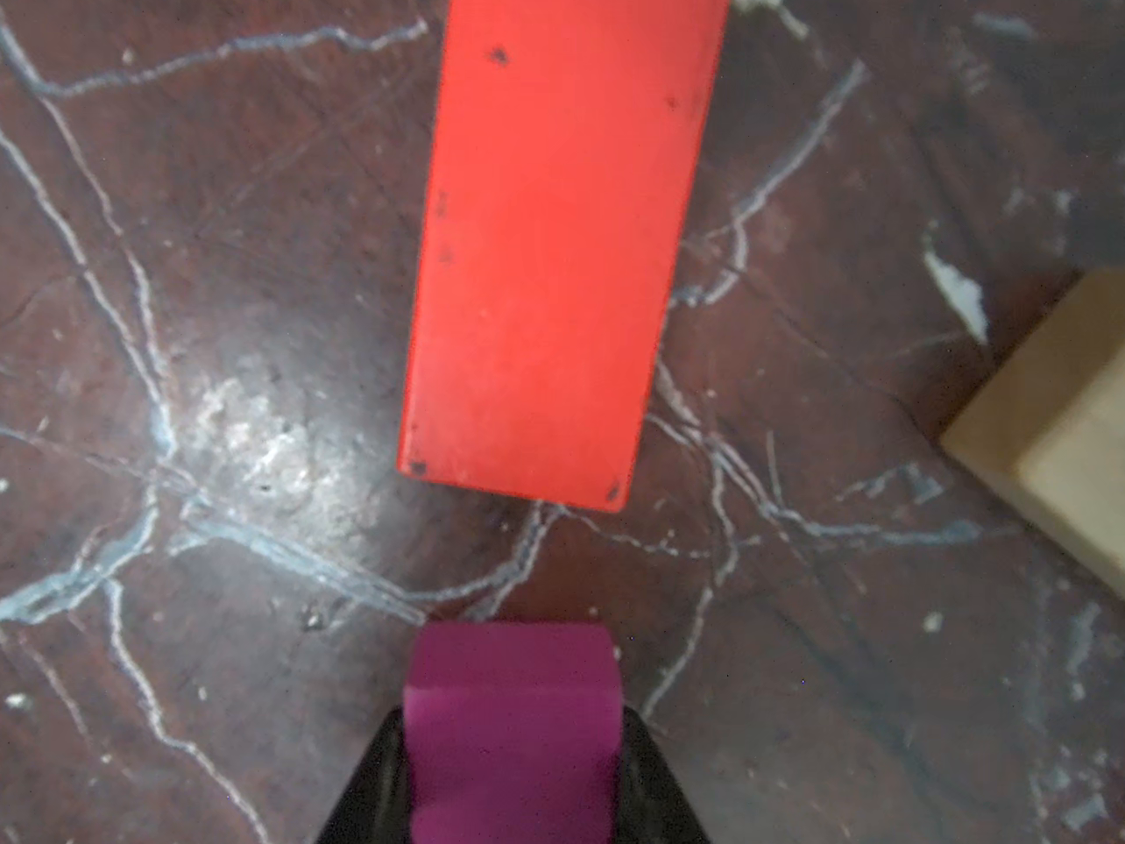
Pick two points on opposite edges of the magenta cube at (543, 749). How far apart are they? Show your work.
Real span: about 2.9 cm
Edges: (406, 749), (619, 749)
Span in the image = 619 - 406 = 213 px
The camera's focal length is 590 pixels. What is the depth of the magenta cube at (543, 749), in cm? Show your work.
Distance = focal length * real span / span in the image = 590 * 2.9 / 213 = 8.0 cm
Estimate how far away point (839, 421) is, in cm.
8.6
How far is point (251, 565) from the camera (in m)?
0.093
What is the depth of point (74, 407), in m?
0.089
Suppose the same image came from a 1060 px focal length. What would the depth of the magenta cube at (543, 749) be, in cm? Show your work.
Distance = focal length * real span / span in the image = 1060 * 2.9 / 213 = 14.4 cm
